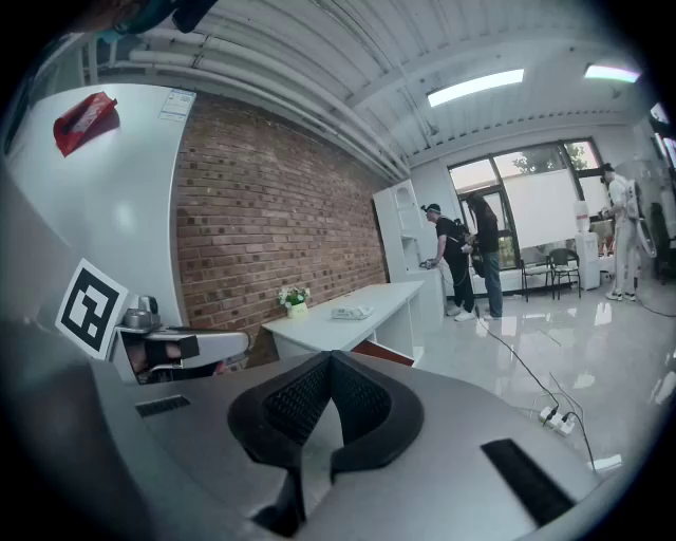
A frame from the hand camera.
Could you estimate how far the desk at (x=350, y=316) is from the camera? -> 0.71 m
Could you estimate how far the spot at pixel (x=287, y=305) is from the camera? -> 0.88 m
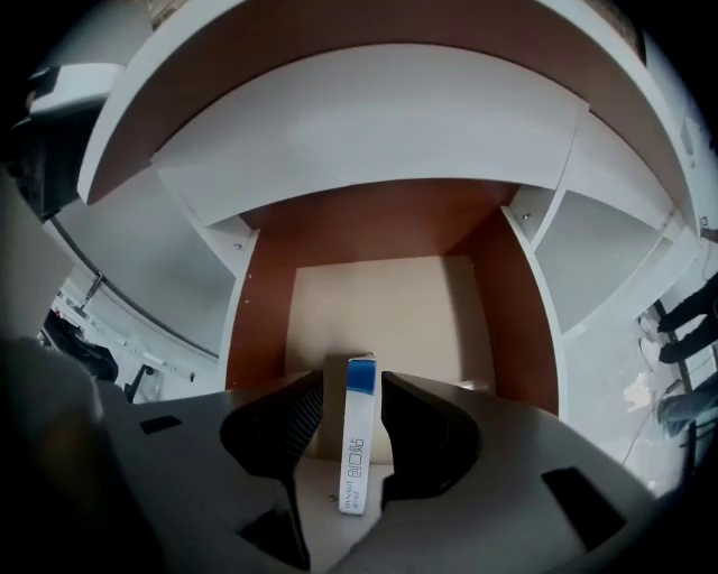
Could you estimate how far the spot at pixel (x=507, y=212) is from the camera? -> 0.13 m
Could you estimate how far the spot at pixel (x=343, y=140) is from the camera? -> 0.07 m
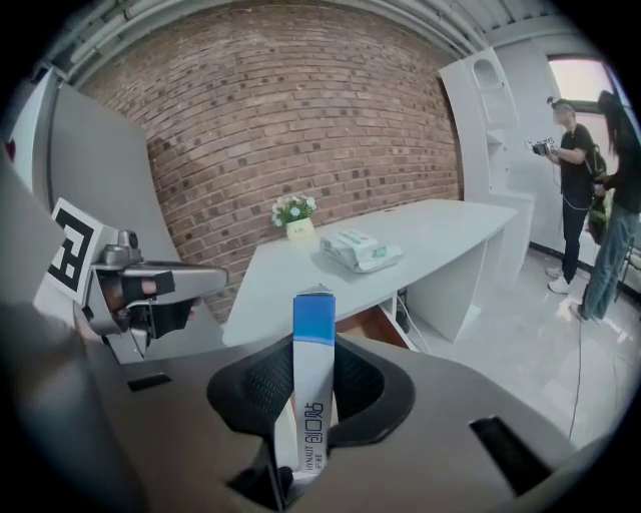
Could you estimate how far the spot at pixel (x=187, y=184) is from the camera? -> 0.53 m
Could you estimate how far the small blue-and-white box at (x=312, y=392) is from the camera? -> 0.08 m
